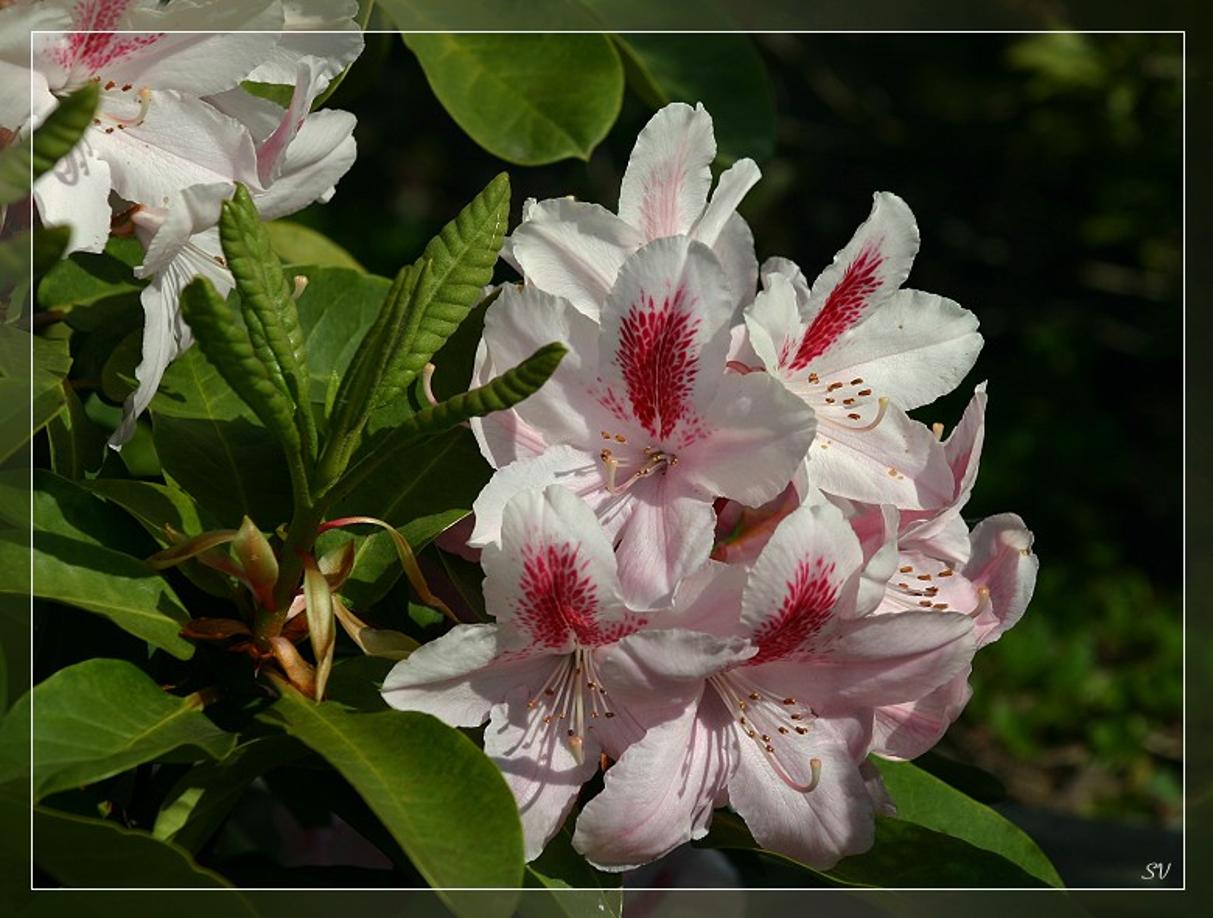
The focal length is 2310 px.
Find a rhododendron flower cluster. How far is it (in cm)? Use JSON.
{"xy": [719, 522], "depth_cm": 48.7}
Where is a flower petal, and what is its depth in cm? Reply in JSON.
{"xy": [877, 662], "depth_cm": 46.3}
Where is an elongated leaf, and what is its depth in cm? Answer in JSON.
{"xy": [266, 307], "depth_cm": 44.1}
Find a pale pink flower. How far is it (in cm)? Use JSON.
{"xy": [767, 704], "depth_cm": 47.9}
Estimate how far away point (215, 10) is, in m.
0.48
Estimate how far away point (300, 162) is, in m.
0.49
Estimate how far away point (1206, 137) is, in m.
0.62
